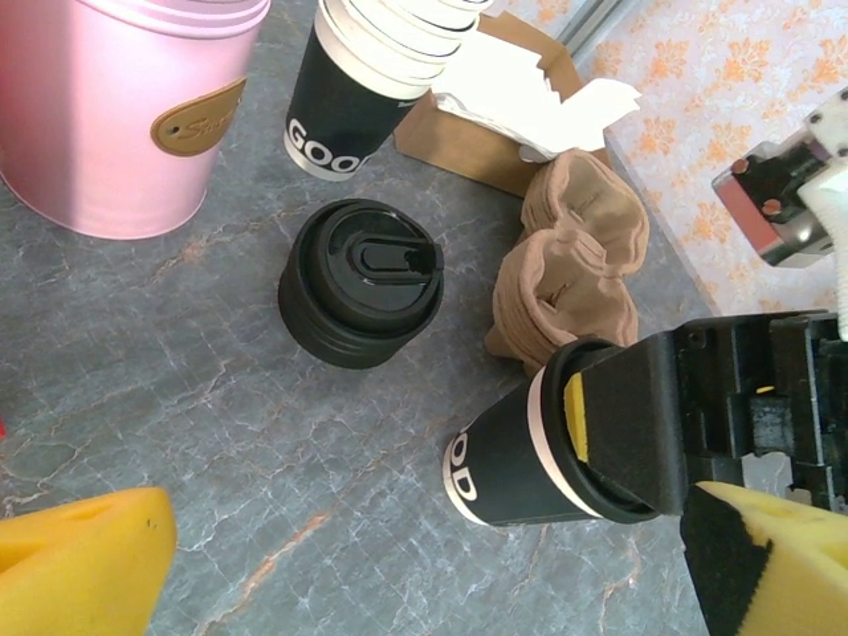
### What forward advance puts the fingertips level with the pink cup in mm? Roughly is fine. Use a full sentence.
The remaining forward travel before the fingers are even with the pink cup is 152 mm.

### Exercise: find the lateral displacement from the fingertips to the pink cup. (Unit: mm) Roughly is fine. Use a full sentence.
The horizontal offset in the image from the tool tip to the pink cup is 120 mm left.

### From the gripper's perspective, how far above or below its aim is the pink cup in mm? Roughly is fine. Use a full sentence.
The up/down move of the end effector in its own frame that lines it up with the pink cup is 65 mm up.

